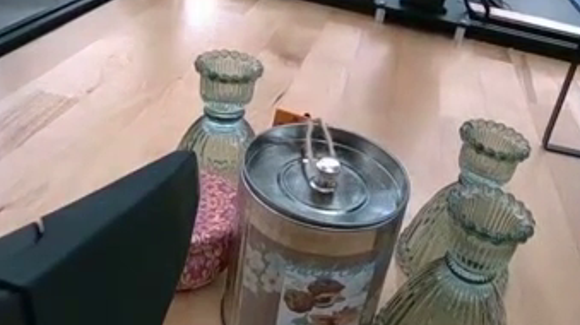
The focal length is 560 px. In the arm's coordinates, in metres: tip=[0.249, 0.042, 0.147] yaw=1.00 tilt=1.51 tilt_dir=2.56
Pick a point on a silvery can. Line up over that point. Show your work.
Silvery can: at (315, 242)
Spot straight below the gripper: below the image
Gap right in the image: about -0.009 m
Gap up in the image: about 0.081 m
Image right, in the arm's axes = (cos(yaw), sin(yaw)) = (cos(1.00), sin(1.00)) = (0.540, 0.841)
Image up, in the arm's axes = (-sin(yaw), cos(yaw)) = (-0.841, 0.540)
Move = gap right * image right + gap up * image up = -0.009 * (0.540, 0.841) + 0.081 * (-0.841, 0.540) = (-0.073, 0.036) m
Target = tip + move = (0.249, 0.042) + (-0.073, 0.036) = (0.176, 0.078) m
Distance to move = sqrt((-0.073)^2 + 0.036^2) = 0.081 m
Lined up before the move (within 0.02 m)? 0.081 >= 0.02, so no
